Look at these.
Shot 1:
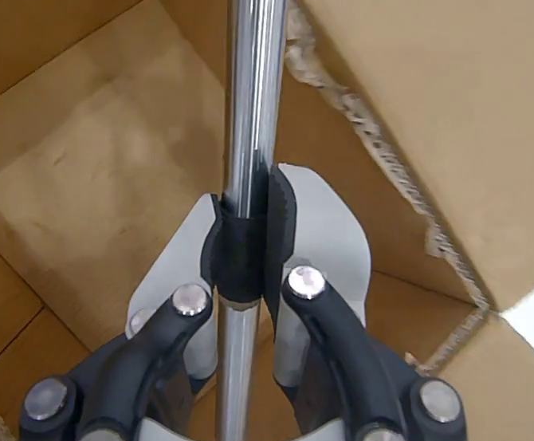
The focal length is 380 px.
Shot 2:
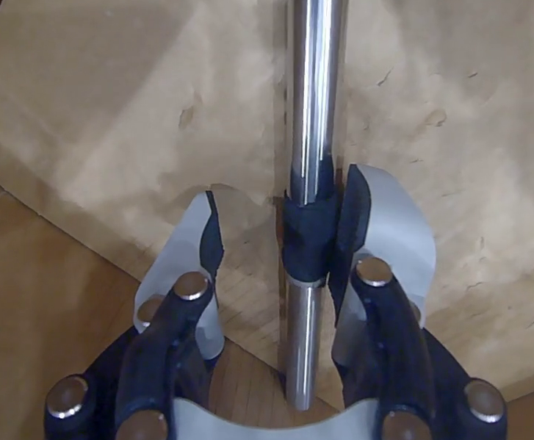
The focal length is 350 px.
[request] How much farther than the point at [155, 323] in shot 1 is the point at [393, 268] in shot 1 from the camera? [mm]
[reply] 216
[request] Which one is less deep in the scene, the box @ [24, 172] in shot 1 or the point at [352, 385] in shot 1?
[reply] point at [352, 385] in shot 1
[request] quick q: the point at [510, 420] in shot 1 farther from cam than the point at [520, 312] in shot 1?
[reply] no
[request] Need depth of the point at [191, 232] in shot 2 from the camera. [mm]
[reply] 111
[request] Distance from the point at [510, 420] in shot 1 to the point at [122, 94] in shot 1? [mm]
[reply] 335
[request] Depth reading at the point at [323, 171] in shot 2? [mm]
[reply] 126
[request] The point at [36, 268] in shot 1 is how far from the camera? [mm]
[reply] 289
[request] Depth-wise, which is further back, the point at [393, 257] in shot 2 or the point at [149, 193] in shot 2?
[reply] point at [149, 193] in shot 2
